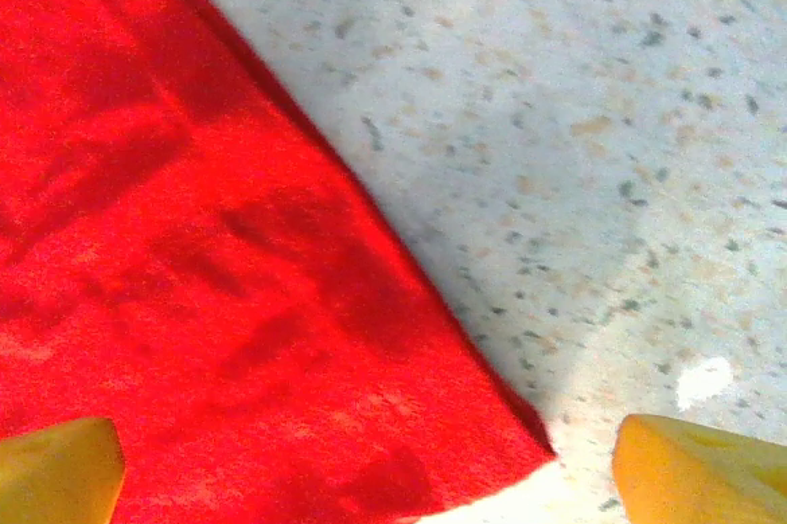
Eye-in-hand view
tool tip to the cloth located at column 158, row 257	2.9 inches
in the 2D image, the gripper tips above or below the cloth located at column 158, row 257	below
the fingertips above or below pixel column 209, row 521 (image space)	above
